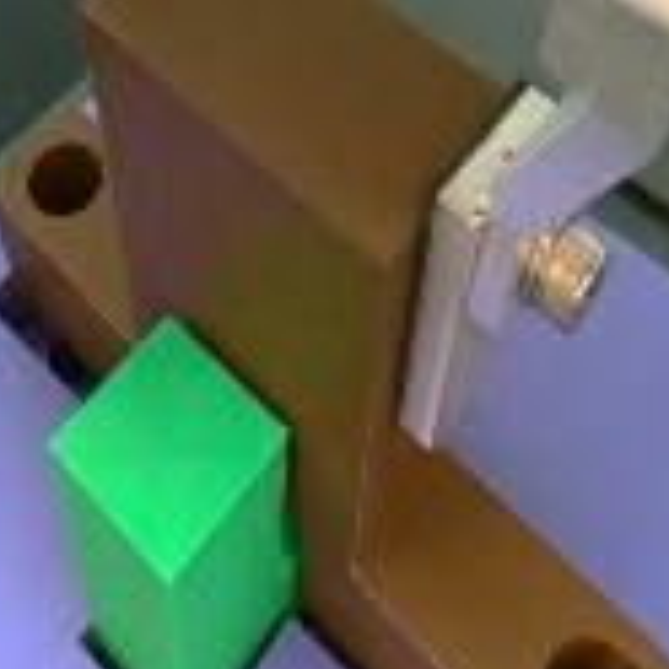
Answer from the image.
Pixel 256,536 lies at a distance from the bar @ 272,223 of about 0.050m.
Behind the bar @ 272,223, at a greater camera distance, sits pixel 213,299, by 0.024m.
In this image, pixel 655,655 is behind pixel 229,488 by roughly 0.021m.
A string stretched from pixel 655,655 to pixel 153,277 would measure 0.108m.
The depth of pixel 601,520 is 0.208m.
